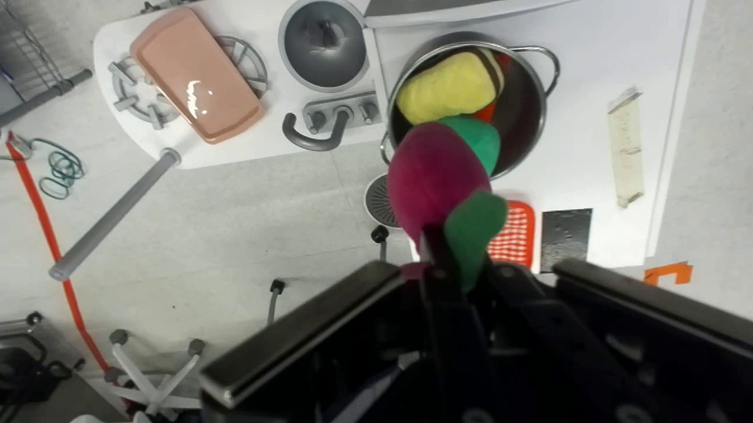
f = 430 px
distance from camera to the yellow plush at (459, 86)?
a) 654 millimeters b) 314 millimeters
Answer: b
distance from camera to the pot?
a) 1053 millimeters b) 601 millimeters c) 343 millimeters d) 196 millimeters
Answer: c
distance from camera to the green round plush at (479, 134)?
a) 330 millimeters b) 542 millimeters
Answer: a
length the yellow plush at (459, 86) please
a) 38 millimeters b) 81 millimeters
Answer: b
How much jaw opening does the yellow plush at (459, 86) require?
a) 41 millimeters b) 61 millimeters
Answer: a
